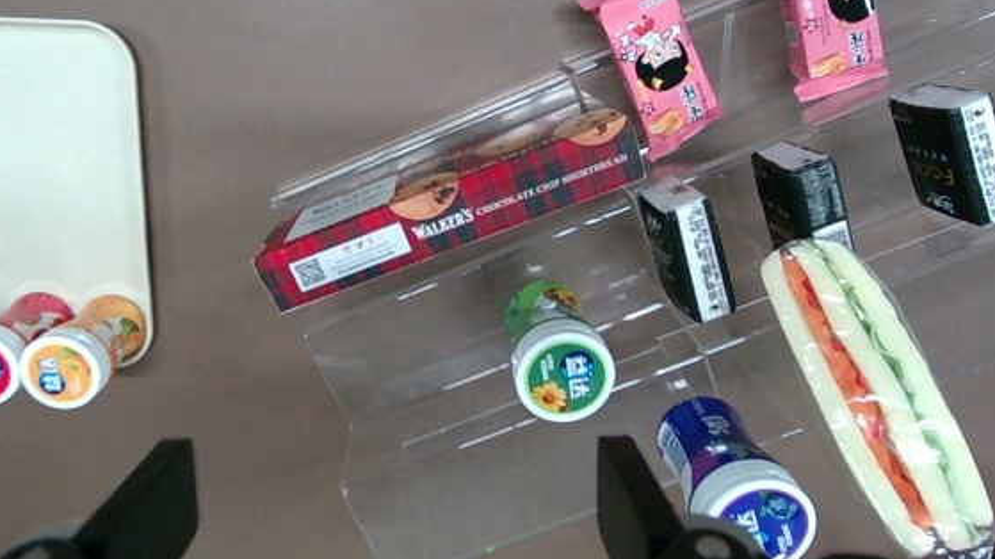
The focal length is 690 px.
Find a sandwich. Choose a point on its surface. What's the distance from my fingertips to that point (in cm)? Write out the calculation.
Where the fingertips would meet: at (402, 443), depth ≈ 15.5 cm
Sandwich: at (903, 445), depth ≈ 31.5 cm
Ahead = object depth − fingertip depth = 31.5 − 15.5 = 16.0 cm
Right of the fingertips ≈ 22.2 cm
Down from the fingertips ≈ 5.7 cm
Distance = √(ahead² + right² + down²) = √(16.0² + 22.2² + 5.7²) = 28.0 cm
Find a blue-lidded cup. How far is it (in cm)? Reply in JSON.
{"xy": [728, 477], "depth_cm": 32.5}
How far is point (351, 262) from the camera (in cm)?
41.4
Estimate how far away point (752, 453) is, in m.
0.341
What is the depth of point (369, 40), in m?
0.493
